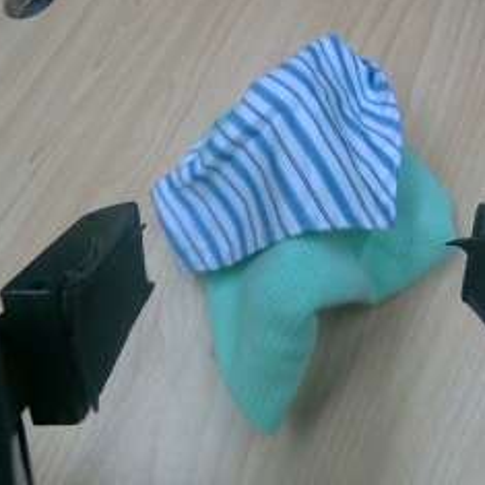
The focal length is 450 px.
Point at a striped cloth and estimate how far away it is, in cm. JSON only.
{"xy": [285, 174], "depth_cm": 17.1}
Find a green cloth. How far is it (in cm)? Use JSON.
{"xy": [337, 267], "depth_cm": 16.3}
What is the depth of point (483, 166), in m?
0.216
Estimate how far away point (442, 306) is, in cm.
19.7
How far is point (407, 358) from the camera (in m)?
0.193
